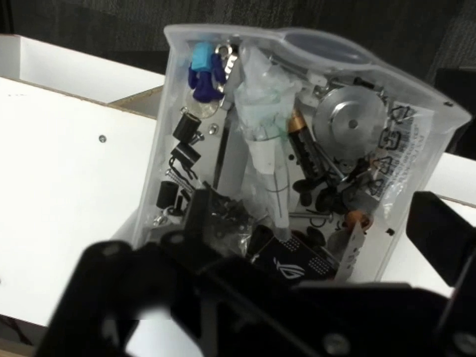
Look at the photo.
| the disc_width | 4.0 centimetres |
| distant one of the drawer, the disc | the disc |
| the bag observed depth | 20.9 centimetres |
